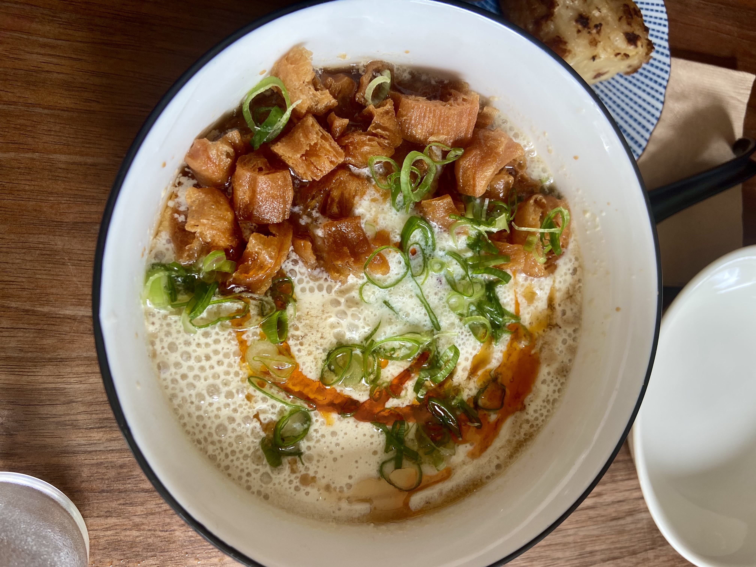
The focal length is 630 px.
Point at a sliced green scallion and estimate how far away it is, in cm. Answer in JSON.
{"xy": [272, 116], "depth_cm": 18.7}
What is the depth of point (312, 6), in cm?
16.1
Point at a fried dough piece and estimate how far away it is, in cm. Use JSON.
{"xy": [437, 117], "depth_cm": 19.5}
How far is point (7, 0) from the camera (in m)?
0.187
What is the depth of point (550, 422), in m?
0.219
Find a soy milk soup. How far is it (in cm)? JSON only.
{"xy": [363, 293], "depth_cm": 20.7}
